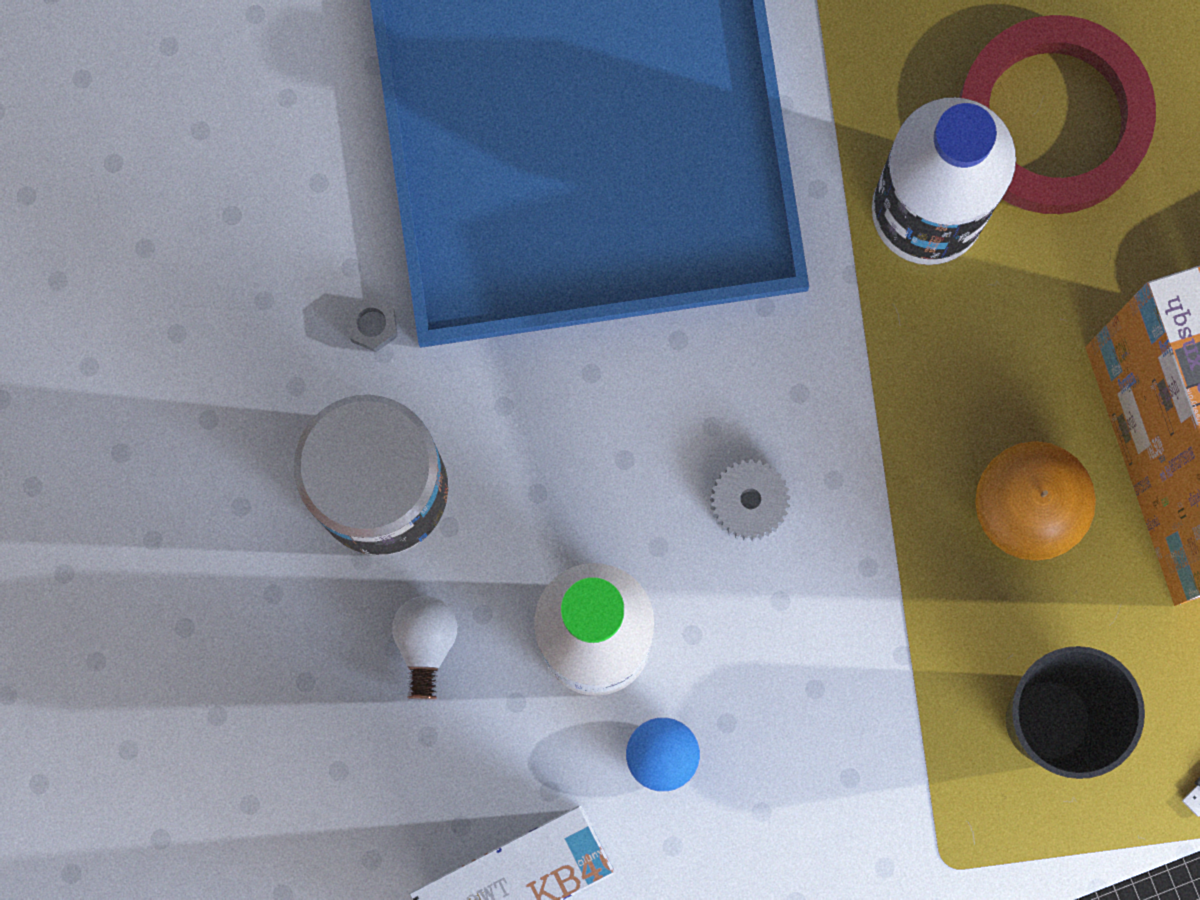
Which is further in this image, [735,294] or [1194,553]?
[735,294]

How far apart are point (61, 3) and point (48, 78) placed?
4.3 centimetres

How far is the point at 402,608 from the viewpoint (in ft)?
5.436

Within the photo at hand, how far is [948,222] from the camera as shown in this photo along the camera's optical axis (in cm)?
158.8

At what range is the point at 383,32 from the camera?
1.707m

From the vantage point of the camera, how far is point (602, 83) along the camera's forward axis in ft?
5.628

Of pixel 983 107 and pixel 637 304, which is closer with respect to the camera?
pixel 983 107

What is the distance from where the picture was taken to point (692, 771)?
1.643 metres

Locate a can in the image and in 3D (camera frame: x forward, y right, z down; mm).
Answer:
(371, 474), at (1581, -117, 13)

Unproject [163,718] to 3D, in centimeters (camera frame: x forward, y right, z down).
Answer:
(167.6, -23.7, 14.6)

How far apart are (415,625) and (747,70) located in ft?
1.184

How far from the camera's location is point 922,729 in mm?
1672

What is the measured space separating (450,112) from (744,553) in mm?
294

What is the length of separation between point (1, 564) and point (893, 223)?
0.519 meters

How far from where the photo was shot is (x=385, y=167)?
1.713 metres

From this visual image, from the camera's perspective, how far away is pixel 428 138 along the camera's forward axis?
5.617 ft

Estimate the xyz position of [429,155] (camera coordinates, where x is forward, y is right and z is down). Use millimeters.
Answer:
(1711, -94, -163)
